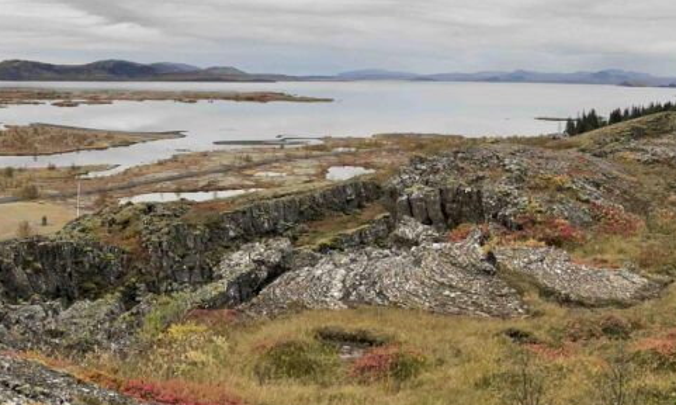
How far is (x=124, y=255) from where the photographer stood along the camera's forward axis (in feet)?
155

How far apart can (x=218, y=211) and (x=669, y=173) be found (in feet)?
139

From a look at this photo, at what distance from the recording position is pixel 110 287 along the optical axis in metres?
45.2

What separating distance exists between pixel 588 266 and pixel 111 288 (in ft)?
92.6

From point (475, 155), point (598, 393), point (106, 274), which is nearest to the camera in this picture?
point (598, 393)

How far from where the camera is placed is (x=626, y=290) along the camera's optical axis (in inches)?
1542

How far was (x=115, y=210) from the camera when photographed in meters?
56.4

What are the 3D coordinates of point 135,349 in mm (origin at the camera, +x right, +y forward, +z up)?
(-8539, 28964, -6226)

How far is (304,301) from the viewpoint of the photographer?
37.3 m

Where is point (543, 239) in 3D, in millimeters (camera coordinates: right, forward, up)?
(12309, 47864, -2353)

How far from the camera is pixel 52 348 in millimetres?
27383

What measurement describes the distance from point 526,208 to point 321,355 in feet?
92.1

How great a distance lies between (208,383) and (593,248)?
30.4 metres

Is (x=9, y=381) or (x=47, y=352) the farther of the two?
(x=47, y=352)

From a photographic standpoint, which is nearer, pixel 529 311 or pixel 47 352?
pixel 47 352

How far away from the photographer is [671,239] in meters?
49.7

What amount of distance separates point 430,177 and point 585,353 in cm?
3688

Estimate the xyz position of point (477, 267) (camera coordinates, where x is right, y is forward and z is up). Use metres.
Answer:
(6.97, 39.67, -3.46)

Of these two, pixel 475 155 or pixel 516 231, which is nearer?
pixel 516 231

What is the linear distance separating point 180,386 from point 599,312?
21369 mm

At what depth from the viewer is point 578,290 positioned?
1527 inches

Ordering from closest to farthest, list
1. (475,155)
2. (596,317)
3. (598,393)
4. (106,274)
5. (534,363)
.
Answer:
(598,393) → (534,363) → (596,317) → (106,274) → (475,155)

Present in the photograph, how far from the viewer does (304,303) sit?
37.2 m
